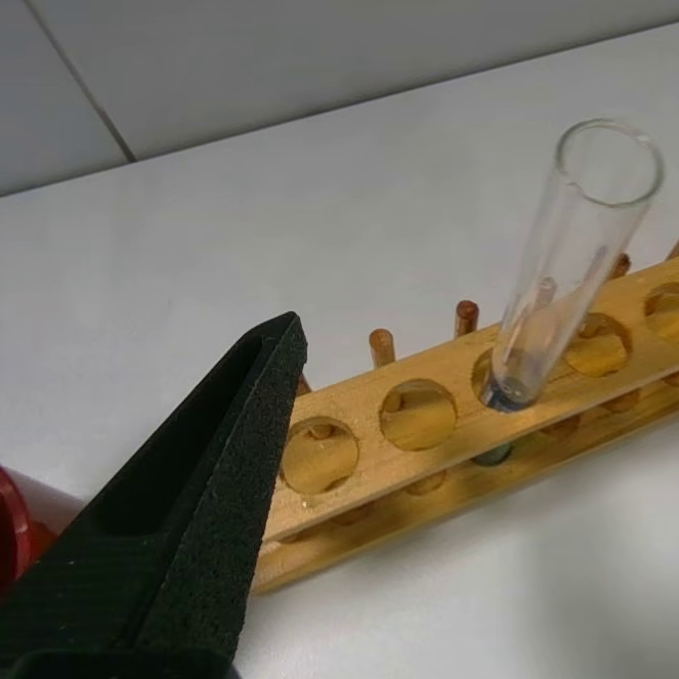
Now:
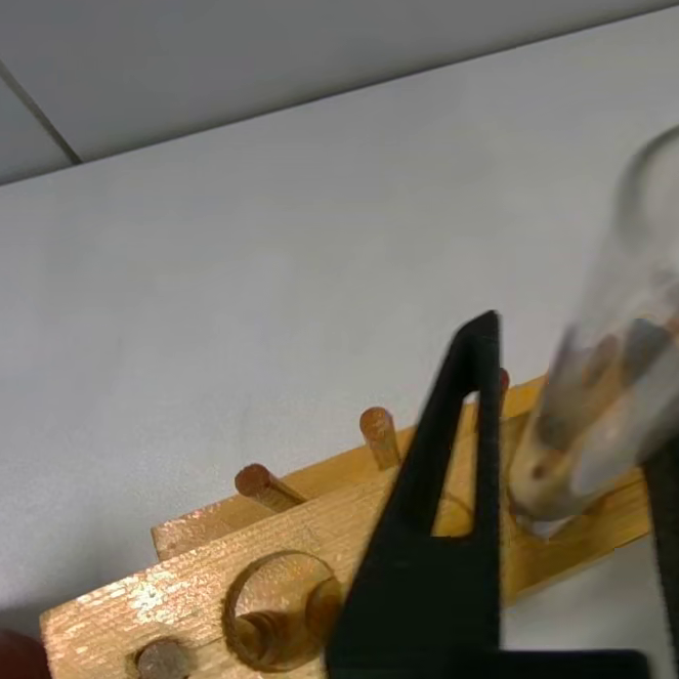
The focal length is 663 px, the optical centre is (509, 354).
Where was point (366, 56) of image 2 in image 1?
[368, 75]
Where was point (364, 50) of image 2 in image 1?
[366, 70]
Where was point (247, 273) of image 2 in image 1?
[272, 250]
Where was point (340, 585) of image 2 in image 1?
[357, 439]
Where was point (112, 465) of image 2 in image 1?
[165, 398]
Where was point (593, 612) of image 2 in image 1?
[550, 512]
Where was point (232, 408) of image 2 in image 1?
hidden
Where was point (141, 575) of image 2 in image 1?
hidden
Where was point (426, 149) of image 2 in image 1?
[418, 151]
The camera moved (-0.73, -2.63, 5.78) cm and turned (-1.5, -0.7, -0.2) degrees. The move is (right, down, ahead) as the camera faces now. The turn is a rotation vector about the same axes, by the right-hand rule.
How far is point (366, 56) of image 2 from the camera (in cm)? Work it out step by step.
In image 1: (368, 75)
Lens distortion: small
Without the rotation = (368, 75) rotated by (1.5, 0.7, 0.2) degrees = (376, 55)
Parallax in x = 376 − 366 = 10 px
Pixels from centre = 376 − 509 = -133 px
Depth = (focal length × move right − pixels from centre × move ahead) / parallax = (663 × (-0.73) − (-133) × 5.78) / 10 = (-483.99 − (-768.74)) / 10 = 284.75 / 10 = 28.5 cm
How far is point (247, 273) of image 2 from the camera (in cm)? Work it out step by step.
In image 1: (272, 250)
Lens distortion: small
Without the rotation = (272, 250) rotated by (1.5, 0.7, 0.2) degrees = (280, 232)
Parallax in y = 232 − 273 = -41 px
Pixels from centre = 232 − 354 = -122 px
Depth = (focal length × move down − pixels from centre × move ahead) / parallax = (663 × (-2.63) − (-122) × 5.78) / (-41) = (-1743.69 − (-705.16)) / (-41) = -1038.53 / (-41) = 25.3 cm
